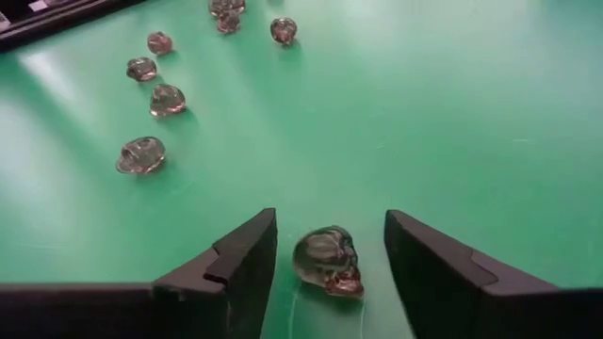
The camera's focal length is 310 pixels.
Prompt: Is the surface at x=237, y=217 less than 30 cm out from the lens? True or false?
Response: true

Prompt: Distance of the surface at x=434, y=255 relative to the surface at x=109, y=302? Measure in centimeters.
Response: 6.4 cm

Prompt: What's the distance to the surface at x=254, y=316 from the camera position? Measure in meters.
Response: 0.077 m

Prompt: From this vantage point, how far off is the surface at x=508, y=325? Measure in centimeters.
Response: 4.9 cm

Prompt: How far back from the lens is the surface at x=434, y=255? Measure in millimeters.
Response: 71 mm

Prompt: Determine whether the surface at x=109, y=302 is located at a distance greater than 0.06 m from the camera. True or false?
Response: false

